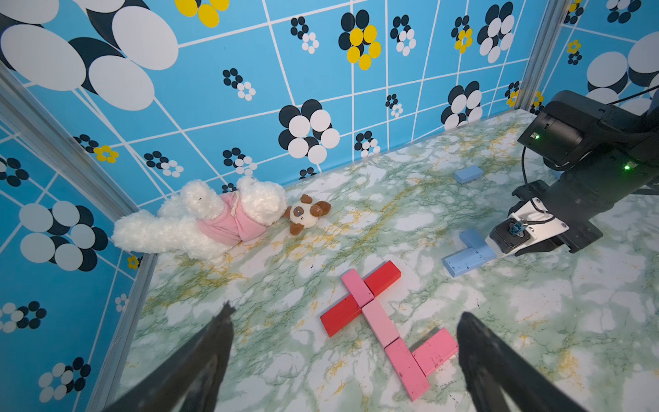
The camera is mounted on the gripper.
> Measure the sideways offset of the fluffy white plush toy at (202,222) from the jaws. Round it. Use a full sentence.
To line the gripper up with the fluffy white plush toy at (202,222), it needs to move 0.24 m left.
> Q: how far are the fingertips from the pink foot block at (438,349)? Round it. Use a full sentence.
The distance from the fingertips to the pink foot block at (438,349) is 0.30 m.
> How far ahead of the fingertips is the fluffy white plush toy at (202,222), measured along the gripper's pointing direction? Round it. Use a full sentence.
Along the gripper's pointing direction, the fluffy white plush toy at (202,222) lies ahead of the fingertips by 0.28 m.
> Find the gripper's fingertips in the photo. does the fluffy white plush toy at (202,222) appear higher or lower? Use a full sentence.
In the photo, the fluffy white plush toy at (202,222) appears higher than the gripper's fingertips.
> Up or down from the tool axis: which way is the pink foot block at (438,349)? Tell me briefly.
You'd move down.
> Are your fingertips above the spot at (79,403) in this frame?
Yes.
